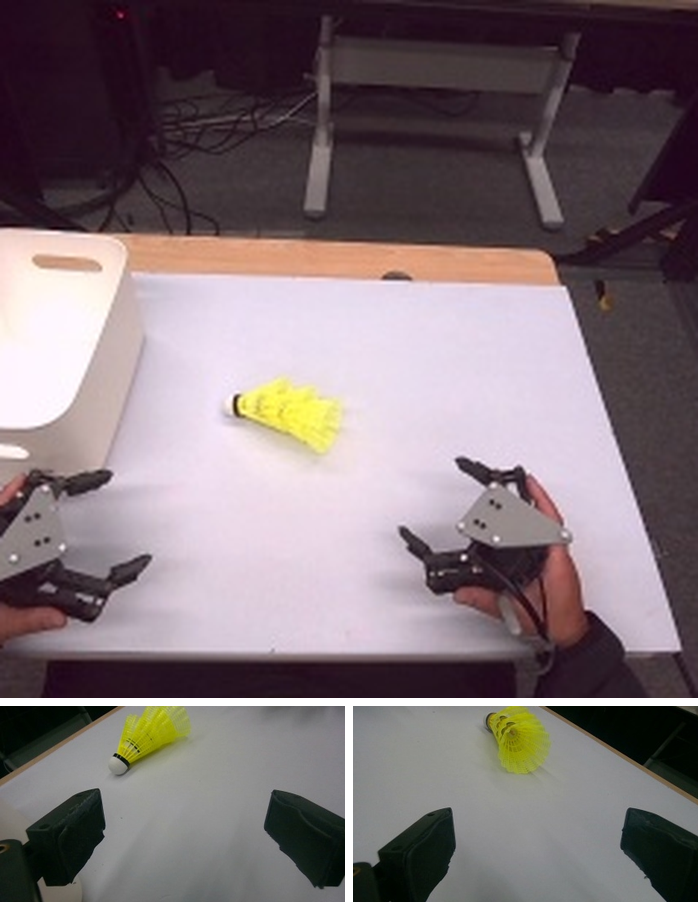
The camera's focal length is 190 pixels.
How far into the scene is the spot at pixel (624, 806), counting from the camera? Tell me briefly.
=> 10.1 inches, roughly.
Tell me whether the spot at pixel (484, 765) is closer to the camera than the spot at pixel (514, 897). Write 1 for yes and 0 for no.
=> 0
Is the spot at pixel (604, 870) set back farther from the camera than the shuttlecock located at (519, 739)? Write 1 for yes and 0 for no.
=> 0
What is the depth value of the spot at pixel (479, 835)? Tell me briefly.
=> Its depth is about 6.1 inches.
please estimate depth for the spot at pixel (379, 808)
Tell me briefly.
=> Roughly 5.7 inches.
How far is the spot at pixel (436, 724) from where the picture was taken? Tell me briefly.
=> I'd estimate 10.4 inches.
Checking: how far is the shuttlecock located at (519, 739) from the spot at pixel (484, 765)? Tell me briefly.
=> Around 2.3 inches, point to point.
